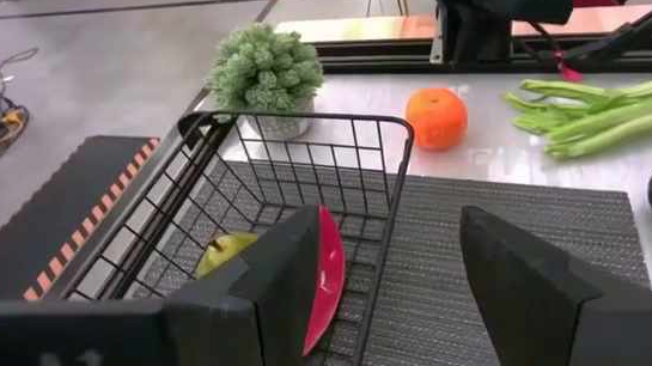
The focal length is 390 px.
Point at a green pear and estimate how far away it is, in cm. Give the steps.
Pixel: (224, 248)
Endpoints: (197, 264), (247, 233)
Size in the image = sqrt((247 - 197)^2 + (264 - 233)^2) = 59 px
Physical size: about 4.6 cm
Distance from the camera = focal length * physical size / size in the image = 390 * 4.6 / 59 = 30.4 cm
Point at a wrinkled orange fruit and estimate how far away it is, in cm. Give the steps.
Pixel: (437, 110)
Endpoints: (436, 89), (436, 150)
Size in the image = 150 - 89 = 61 px
Physical size: about 7.2 cm
Distance from the camera = focal length * physical size / size in the image = 390 * 7.2 / 61 = 46.0 cm
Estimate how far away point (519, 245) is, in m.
0.08
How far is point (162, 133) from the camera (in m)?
1.97
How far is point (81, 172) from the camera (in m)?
1.86
